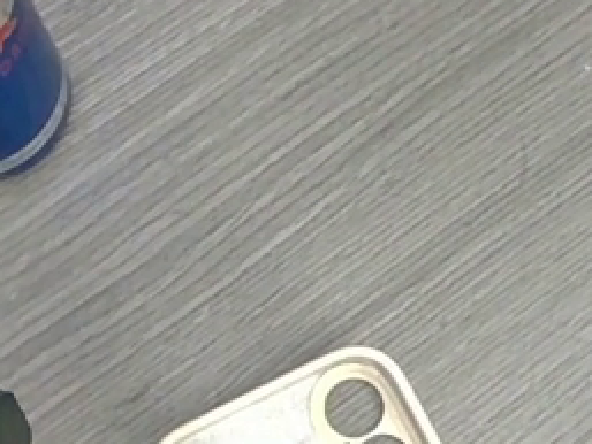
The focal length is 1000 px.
### Check whether the distance from the camera to the spot at pixel (187,274) exceeds 20 cm. Yes or no?
Yes

### Check whether the distance from the camera to the spot at pixel (420,415) exceeds 70 cm. Yes or no?
No

### Check whether the distance from the camera to the spot at pixel (365,251) exceeds 70 cm. Yes or no?
No

